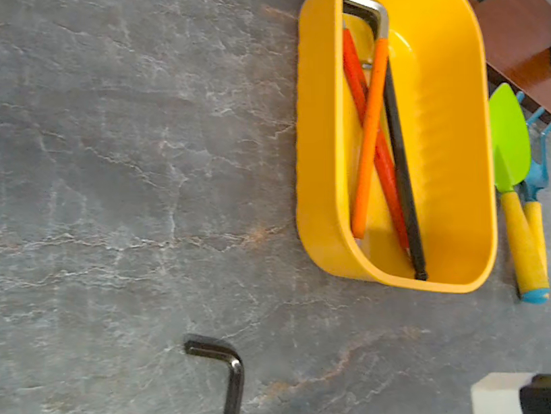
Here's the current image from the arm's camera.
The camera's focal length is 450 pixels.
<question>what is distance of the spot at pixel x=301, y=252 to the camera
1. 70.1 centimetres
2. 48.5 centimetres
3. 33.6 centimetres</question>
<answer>3</answer>
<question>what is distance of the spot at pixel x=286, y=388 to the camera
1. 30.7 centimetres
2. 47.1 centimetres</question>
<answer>1</answer>
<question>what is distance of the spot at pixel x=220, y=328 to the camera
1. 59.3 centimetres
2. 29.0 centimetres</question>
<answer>2</answer>
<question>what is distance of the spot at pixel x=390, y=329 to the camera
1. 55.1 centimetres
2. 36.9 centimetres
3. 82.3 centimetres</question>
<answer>2</answer>
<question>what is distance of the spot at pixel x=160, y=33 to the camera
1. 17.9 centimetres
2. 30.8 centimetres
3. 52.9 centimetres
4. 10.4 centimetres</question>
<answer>2</answer>
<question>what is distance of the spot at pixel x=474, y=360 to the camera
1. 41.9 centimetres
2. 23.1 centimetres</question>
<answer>1</answer>
